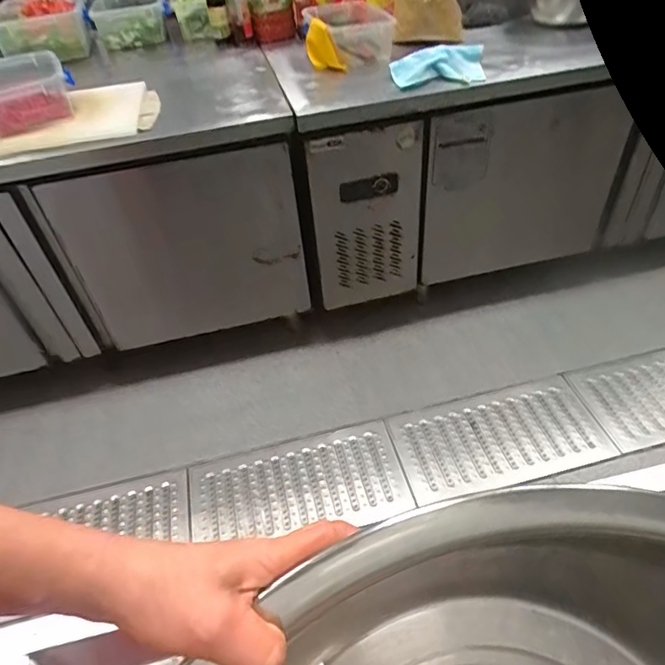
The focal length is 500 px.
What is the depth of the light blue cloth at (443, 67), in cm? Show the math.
Edge pixels: (389, 68), (481, 60)
Physical span ~ 23.3 cm
Span in pixels = sqrt((481 - 389)**2 + (68 - 60)**2) = 92 px
Distance from the camera = focal length * physical span / span in pixels = 500 * 23.3 / 92 = 126.6 cm
